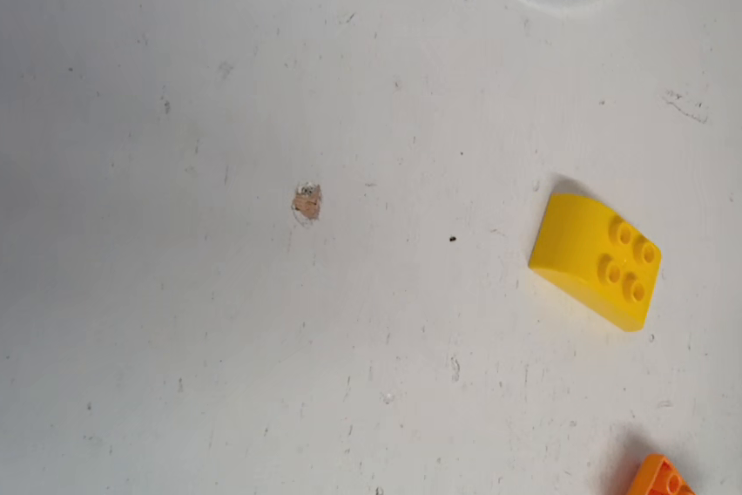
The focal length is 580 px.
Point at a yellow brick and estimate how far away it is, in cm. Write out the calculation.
Location: (593, 257)
Edge pixels: (543, 221), (653, 293)
Size in pixels = √((653 − 543)² + (293 − 221)²) = 131 px
Real size ≈ 5.7 cm
Distance from the camera = focal length × real size / size in pixels = 580 × 5.7 / 131 = 25.2 cm
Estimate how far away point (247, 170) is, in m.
0.182
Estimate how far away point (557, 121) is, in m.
0.255
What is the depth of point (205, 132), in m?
0.175
